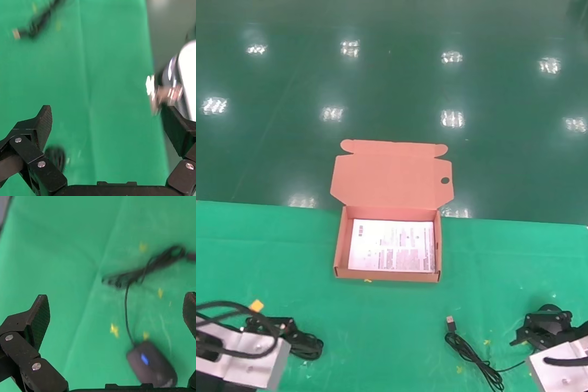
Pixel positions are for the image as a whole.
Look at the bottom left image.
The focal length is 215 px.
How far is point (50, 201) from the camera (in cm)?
32.4
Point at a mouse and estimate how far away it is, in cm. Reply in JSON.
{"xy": [151, 364], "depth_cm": 34.8}
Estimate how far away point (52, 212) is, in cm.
32.7
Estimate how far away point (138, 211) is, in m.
0.342
